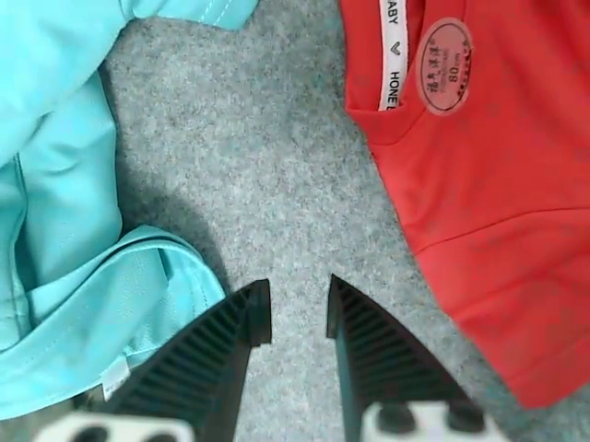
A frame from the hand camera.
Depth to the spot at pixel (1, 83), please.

Approximately 15.6 cm.

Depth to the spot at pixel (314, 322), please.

Approximately 21.6 cm.

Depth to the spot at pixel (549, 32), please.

Approximately 17.0 cm.

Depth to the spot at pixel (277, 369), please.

Approximately 22.3 cm.

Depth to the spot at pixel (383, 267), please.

Approximately 20.7 cm.

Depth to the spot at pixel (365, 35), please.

Approximately 17.3 cm.

